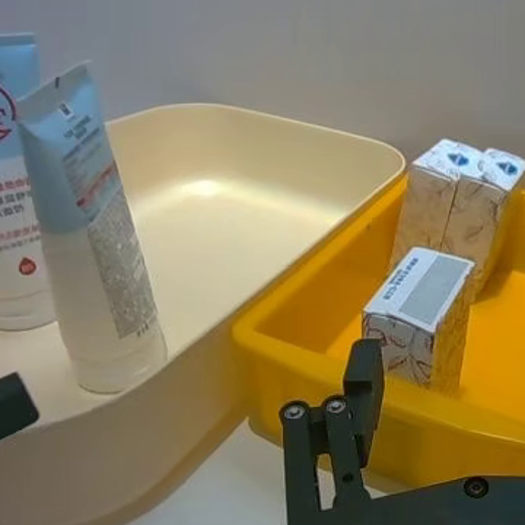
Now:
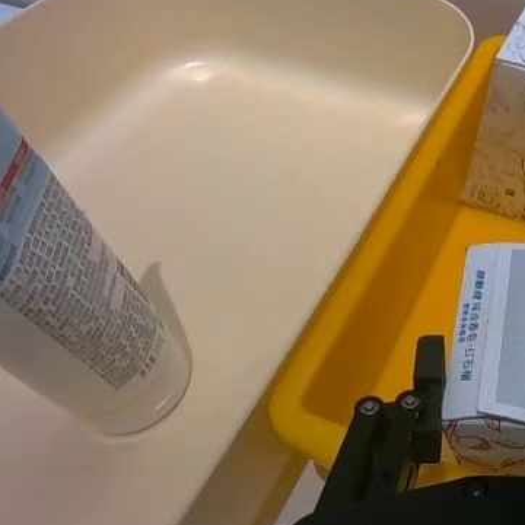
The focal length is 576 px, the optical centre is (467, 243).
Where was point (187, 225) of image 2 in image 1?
[178, 276]
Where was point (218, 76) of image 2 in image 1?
[220, 192]
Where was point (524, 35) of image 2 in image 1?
[431, 156]
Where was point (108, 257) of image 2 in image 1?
[138, 248]
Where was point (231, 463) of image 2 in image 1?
[201, 351]
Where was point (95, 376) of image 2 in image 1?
[110, 320]
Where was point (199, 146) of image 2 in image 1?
[196, 232]
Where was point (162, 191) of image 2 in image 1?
[163, 256]
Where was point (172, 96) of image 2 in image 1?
[182, 201]
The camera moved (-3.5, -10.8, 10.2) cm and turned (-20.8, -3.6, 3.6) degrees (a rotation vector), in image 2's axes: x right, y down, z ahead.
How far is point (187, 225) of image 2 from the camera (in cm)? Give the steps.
In image 1: (178, 276)
Lens distortion: small
Without the rotation = (178, 276) rotated by (20.8, 3.6, -3.6) degrees = (208, 81)
Parallax in y = 81 - 225 = -144 px
Pixels from centre = 81 - 243 = -162 px
Depth = (focal length * move down - pixels from centre * move ahead) / parallax = (576 * (-10.8) - (-162) * 10.2) / (-144) = (-6220.8 - (-1652.4)) / (-144) = -4568.4 / (-144) = 31.7 cm
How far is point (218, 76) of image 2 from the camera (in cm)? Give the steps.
In image 1: (220, 192)
Lens distortion: small
Without the rotation = (220, 192) rotated by (20.8, 3.6, -3.6) degrees = (230, -15)
Parallax in y = -15 - 76 = -91 px
Pixels from centre = -15 - 243 = -258 px
Depth = (focal length * move down - pixels from centre * move ahead) / parallax = (576 * (-10.8) - (-258) * 10.2) / (-91) = (-6220.8 - (-2631.6)) / (-91) = -3589.2 / (-91) = 39.4 cm
